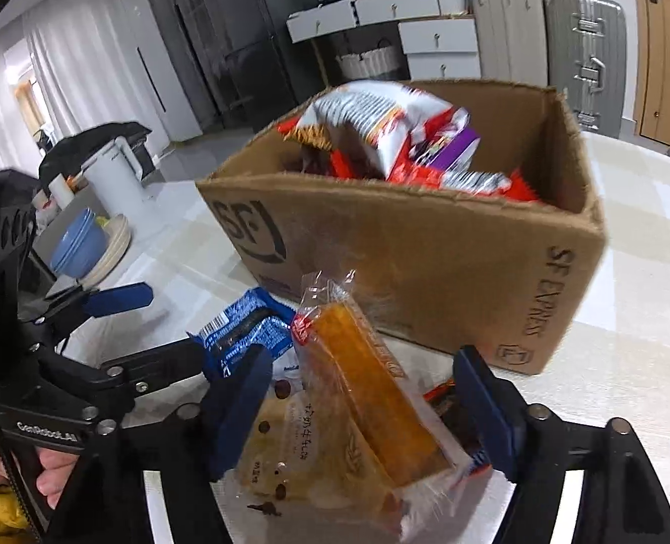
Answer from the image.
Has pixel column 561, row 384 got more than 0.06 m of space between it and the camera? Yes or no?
Yes.
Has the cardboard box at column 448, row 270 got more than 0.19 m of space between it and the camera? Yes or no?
No.
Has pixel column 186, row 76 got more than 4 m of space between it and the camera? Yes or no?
No.
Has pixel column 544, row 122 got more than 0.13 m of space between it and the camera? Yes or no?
Yes.
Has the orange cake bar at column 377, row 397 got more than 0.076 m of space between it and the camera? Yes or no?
Yes.
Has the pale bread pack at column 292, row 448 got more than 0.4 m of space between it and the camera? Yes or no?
No.
